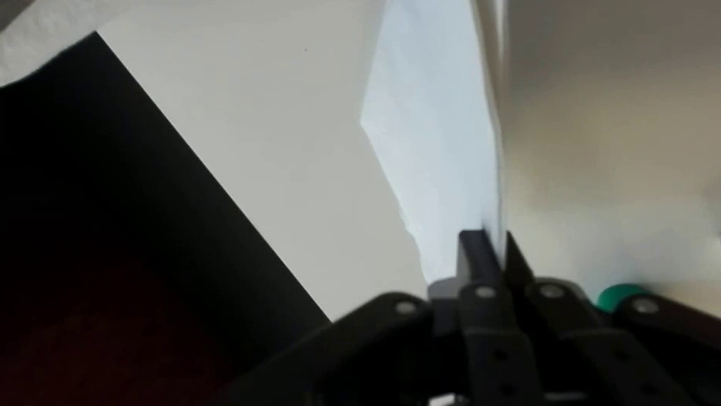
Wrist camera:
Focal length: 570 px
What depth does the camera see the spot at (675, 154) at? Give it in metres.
0.226 metres.
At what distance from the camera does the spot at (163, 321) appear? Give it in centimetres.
84.7 centimetres.
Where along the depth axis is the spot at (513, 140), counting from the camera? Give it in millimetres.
251 millimetres.
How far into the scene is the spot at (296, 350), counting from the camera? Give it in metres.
0.107 metres.
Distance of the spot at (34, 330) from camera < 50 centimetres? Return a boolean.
False
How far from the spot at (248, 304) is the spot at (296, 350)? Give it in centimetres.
74.8 centimetres.
